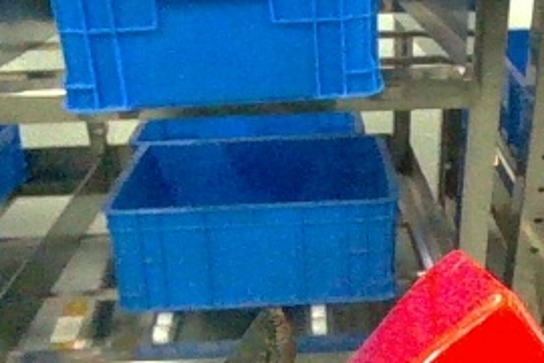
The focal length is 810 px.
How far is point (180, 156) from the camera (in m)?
1.432
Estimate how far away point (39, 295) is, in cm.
130.4
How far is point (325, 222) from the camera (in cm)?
117.7
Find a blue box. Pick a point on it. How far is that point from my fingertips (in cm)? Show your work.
Where the fingertips would meet: pixel (447, 345), depth ≈ 10.1 cm
Blue box: pixel (232, 222), depth ≈ 116.1 cm
Ahead = object depth − fingertip depth = 116.1 − 10.1 = 106.0 cm
Right of the fingertips ≈ -21.3 cm
Down from the fingertips ≈ 6.5 cm
Distance = √(ahead² + right² + down²) = √(106.0² + (-21.3)² + 6.5²) = 108.3 cm
